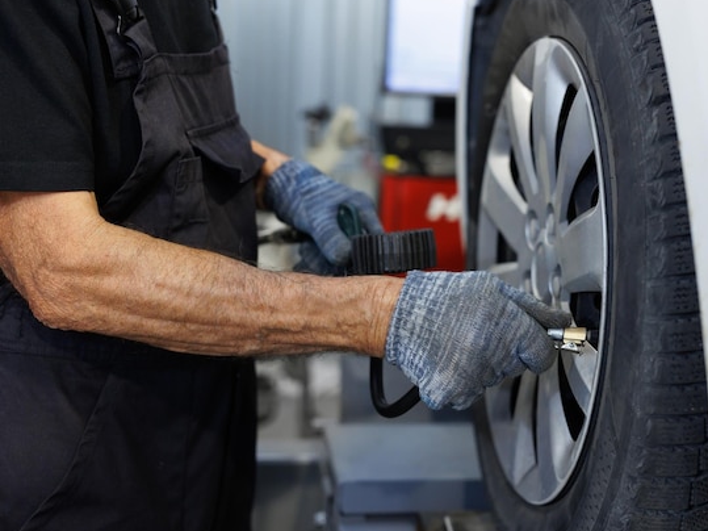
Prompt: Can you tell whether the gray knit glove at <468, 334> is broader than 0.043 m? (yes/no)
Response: Yes

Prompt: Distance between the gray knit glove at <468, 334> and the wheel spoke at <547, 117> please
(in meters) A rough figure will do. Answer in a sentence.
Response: Between the gray knit glove at <468, 334> and the wheel spoke at <547, 117>, the distance is 0.2 m.

